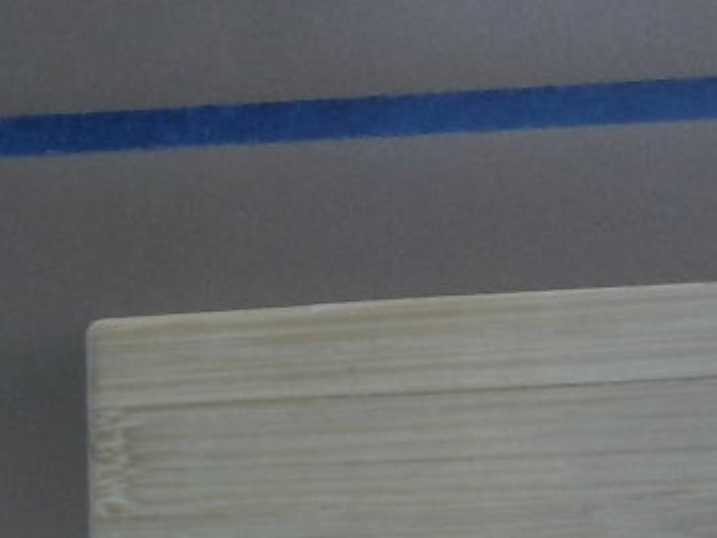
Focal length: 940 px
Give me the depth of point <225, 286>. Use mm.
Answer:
About 224 mm from the camera.
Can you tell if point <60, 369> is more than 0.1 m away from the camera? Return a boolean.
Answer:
true
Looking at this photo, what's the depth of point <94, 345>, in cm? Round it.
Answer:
Around 21 cm.
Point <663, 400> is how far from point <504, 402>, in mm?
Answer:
33 mm or so.
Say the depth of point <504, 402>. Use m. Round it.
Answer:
Its depth is about 0.20 m.
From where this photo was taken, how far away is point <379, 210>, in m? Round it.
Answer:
It's roughly 0.22 m from the lens.
